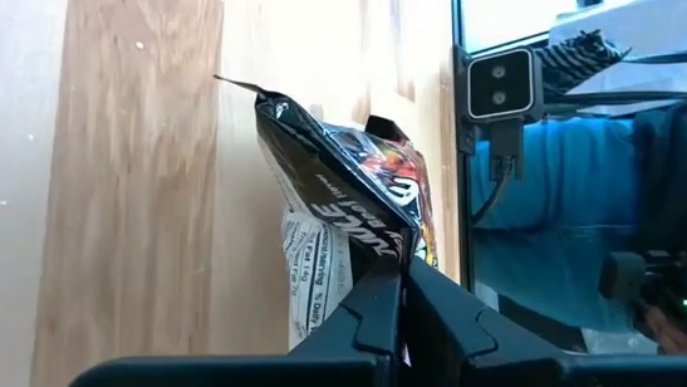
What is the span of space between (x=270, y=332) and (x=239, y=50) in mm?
104

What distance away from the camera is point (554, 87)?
3.886 feet

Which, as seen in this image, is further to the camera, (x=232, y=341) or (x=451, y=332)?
(x=232, y=341)

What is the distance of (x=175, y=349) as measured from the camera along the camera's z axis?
0.406 ft

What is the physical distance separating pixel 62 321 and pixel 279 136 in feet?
0.235

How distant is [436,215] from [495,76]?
0.103m

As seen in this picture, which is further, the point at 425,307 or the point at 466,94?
the point at 466,94

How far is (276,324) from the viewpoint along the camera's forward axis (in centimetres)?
15.3

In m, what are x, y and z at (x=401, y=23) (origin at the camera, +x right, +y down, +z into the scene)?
(0.034, -0.100, 0.239)

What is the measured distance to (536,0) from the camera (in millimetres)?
2630

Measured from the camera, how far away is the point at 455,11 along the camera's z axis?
0.297 m

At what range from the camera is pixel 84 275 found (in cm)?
10.8

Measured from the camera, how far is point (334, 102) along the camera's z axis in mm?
189

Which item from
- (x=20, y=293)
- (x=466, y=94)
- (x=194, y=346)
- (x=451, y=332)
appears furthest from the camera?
(x=466, y=94)

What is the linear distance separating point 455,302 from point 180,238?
0.293ft

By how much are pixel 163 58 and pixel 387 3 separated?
0.472 ft

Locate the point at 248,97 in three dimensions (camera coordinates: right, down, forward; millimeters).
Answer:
(-35, -35, 152)

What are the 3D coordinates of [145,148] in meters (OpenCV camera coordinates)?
(-0.058, -0.013, 0.123)

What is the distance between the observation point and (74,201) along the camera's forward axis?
10.8cm

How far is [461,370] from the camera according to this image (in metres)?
0.059

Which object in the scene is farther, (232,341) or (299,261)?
(232,341)

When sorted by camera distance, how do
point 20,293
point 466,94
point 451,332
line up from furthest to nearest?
point 466,94, point 20,293, point 451,332

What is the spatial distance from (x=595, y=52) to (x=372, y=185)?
50.22 inches
